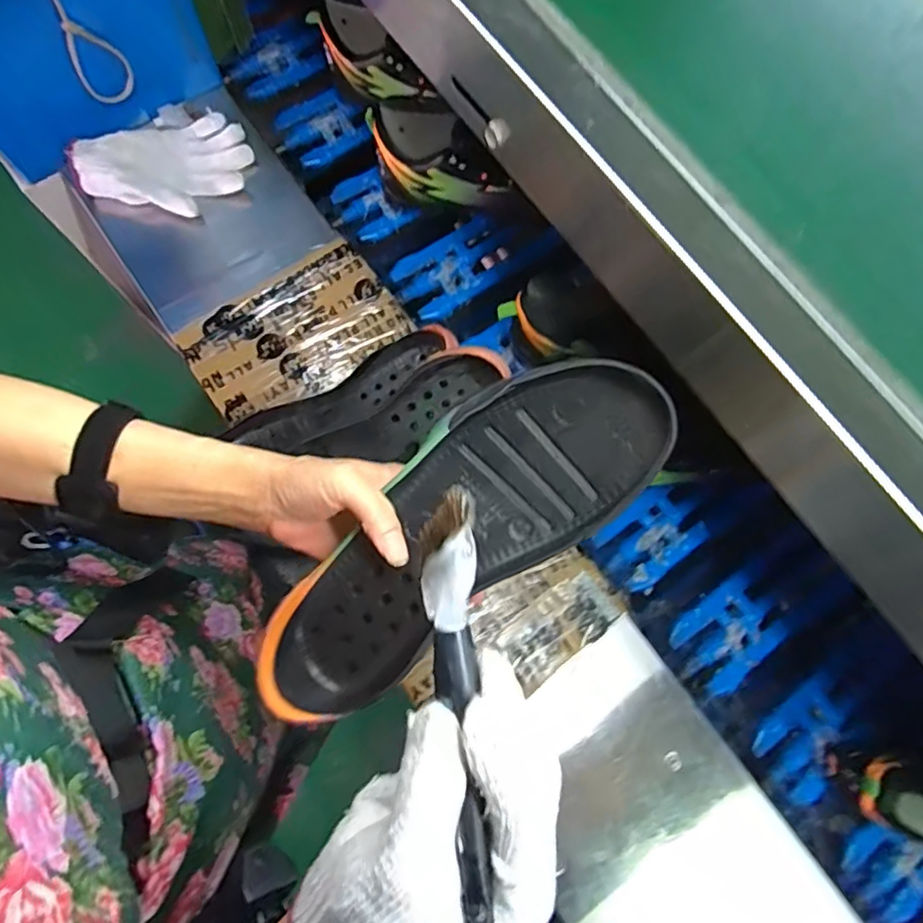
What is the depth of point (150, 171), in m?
0.71
